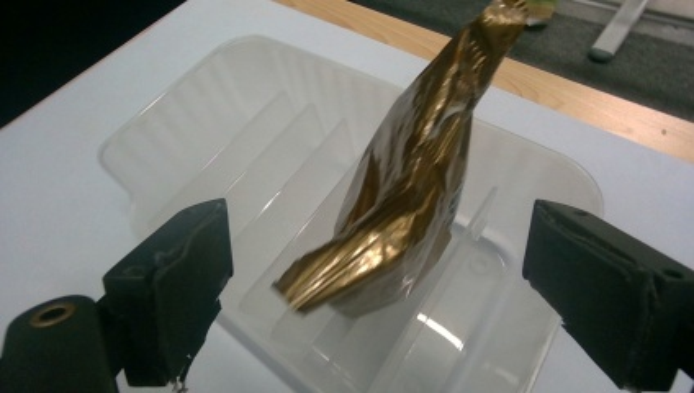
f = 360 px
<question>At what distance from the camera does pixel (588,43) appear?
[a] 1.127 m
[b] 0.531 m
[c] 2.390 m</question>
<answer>a</answer>
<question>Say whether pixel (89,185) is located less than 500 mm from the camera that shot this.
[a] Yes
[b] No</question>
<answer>a</answer>
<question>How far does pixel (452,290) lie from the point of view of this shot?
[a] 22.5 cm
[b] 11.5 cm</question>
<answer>a</answer>
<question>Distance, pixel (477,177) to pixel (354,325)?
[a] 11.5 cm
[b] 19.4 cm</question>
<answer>a</answer>
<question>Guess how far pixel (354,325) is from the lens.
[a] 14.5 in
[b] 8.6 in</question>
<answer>b</answer>
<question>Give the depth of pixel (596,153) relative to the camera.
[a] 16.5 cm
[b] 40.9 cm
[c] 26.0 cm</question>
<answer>c</answer>
